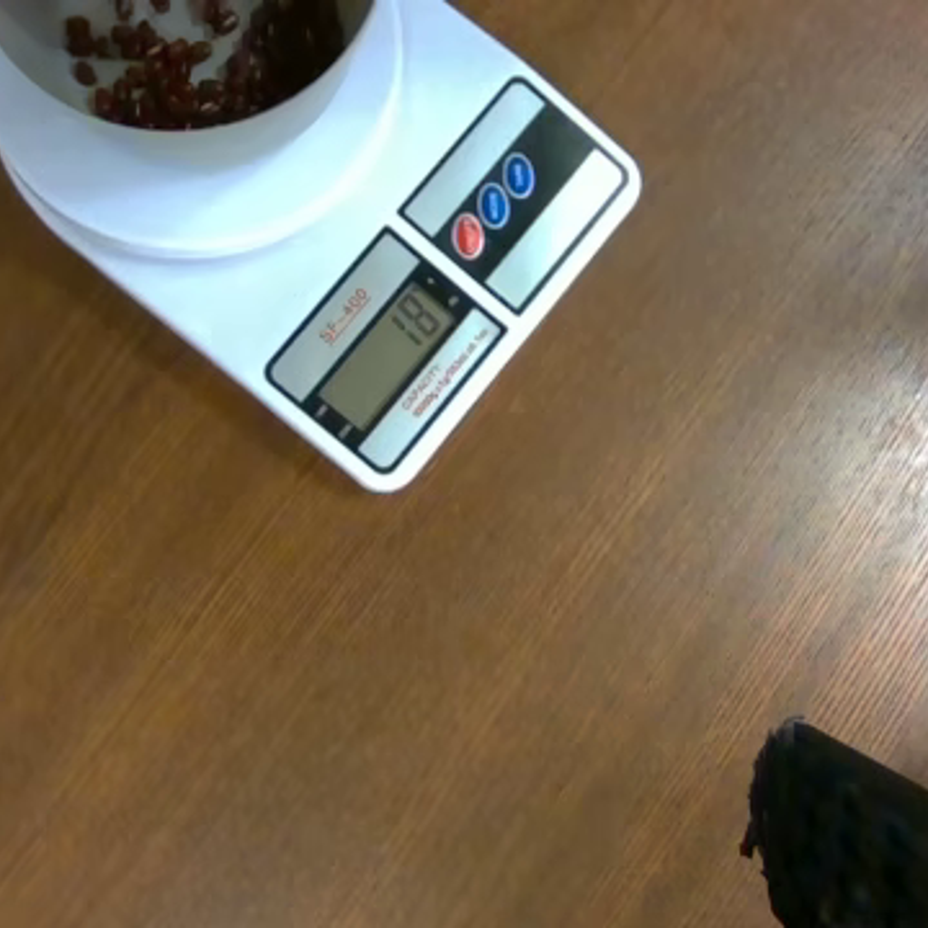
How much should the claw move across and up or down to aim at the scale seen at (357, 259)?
You'd go 0.7 cm left and 0.9 cm up.

